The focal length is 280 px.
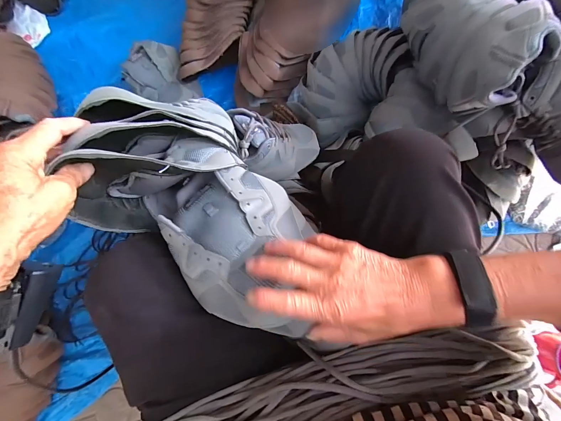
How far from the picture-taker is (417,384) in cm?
26.2

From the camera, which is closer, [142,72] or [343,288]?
[343,288]

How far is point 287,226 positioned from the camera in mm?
345

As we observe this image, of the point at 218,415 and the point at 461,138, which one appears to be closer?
the point at 218,415

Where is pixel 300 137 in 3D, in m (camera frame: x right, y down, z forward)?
(0.041, -0.152, 0.573)

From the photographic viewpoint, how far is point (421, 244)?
0.309m

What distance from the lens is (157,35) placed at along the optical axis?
0.934 metres

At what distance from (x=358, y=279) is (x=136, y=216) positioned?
0.290m

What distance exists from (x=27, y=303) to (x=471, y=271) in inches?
14.66

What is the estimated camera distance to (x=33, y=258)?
0.717 m

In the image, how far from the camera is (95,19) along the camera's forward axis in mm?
929

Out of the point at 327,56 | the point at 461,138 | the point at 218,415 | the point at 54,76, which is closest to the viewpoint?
the point at 218,415

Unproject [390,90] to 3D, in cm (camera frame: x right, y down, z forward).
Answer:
(23.0, -25.1, 57.4)

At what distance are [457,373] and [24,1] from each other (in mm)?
1420

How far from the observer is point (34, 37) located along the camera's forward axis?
2.863ft

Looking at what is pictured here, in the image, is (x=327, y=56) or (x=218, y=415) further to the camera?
(x=327, y=56)

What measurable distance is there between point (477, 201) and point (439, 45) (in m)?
0.308

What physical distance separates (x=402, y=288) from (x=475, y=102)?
13.95 inches

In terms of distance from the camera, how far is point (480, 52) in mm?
375

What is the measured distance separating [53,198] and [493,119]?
0.612 metres

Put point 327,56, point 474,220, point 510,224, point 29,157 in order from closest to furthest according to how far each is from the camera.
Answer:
point 29,157 < point 474,220 < point 327,56 < point 510,224

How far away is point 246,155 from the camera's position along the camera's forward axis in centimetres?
48.8

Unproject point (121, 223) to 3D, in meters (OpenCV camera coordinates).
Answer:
(-0.195, 0.016, 0.338)
